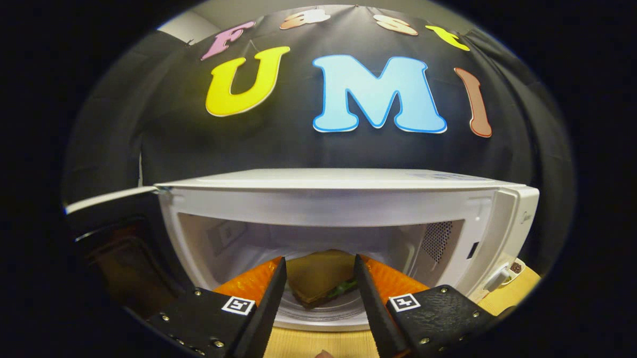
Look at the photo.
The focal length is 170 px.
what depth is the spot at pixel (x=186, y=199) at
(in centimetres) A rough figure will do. Estimated at 12 centimetres.
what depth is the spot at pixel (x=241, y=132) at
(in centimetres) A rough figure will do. Estimated at 46 centimetres.
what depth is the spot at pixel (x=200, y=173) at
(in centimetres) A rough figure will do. Estimated at 49 centimetres.
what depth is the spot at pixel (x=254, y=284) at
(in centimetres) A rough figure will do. Estimated at 9 centimetres.
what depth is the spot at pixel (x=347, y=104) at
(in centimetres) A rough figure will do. Estimated at 41 centimetres.
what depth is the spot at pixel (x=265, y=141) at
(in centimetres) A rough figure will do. Estimated at 45 centimetres.
